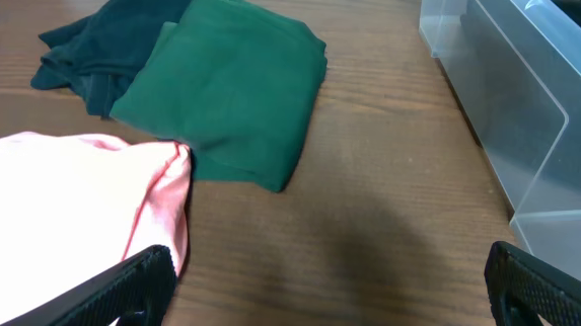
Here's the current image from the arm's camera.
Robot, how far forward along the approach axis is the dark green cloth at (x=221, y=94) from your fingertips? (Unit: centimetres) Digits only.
15.9
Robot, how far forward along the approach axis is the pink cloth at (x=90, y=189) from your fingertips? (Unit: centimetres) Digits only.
9.7
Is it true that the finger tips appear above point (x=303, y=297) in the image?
yes
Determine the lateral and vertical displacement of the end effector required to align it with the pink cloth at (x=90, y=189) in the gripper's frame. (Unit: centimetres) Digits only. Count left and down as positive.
14.2, 4.1
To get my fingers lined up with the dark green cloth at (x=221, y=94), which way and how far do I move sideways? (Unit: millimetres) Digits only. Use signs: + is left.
72
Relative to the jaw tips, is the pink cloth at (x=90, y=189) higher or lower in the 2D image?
higher
